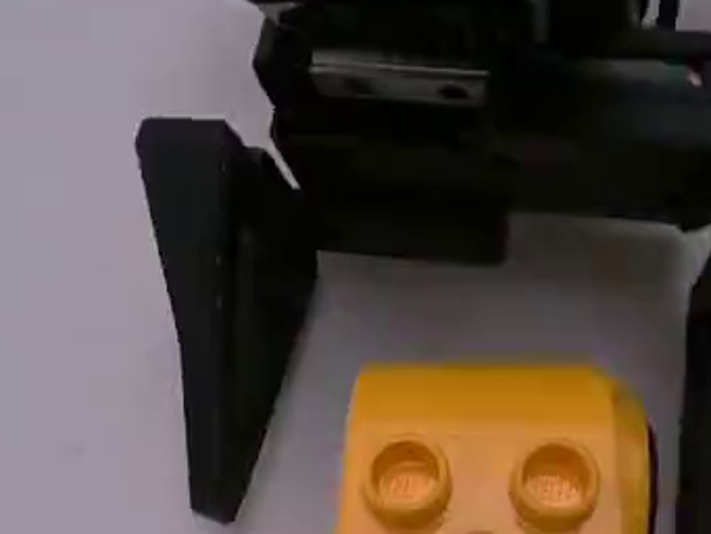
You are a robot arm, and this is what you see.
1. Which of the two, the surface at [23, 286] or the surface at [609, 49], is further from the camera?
The surface at [23, 286] lies farther out.
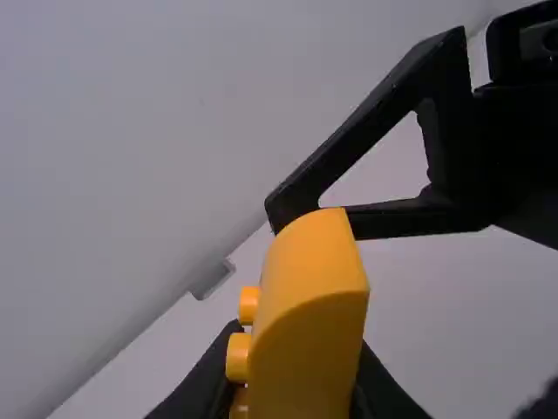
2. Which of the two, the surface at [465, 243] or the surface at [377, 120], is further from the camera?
The surface at [465, 243] lies farther out.
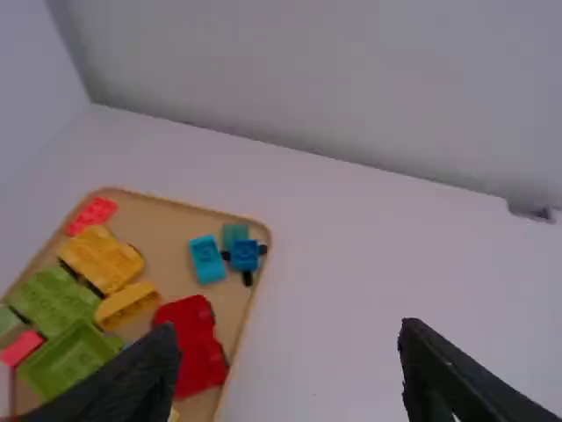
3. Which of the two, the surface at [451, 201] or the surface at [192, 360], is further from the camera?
The surface at [451, 201] lies farther out.
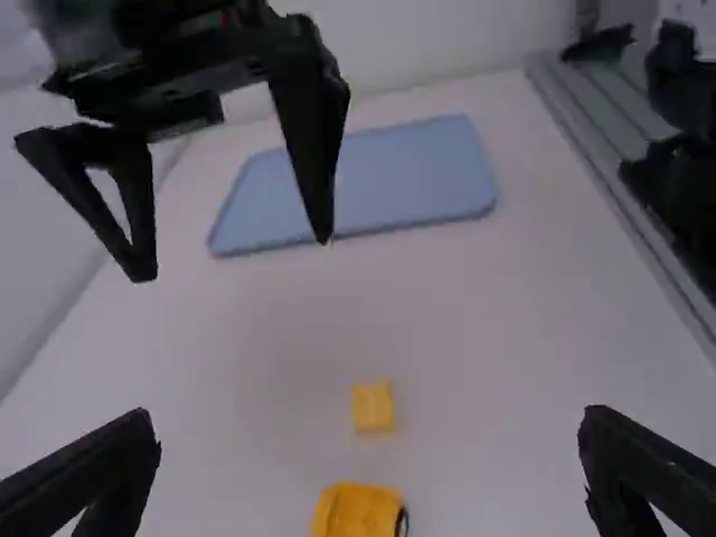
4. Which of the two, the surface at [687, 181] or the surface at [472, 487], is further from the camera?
The surface at [687, 181] lies farther out.
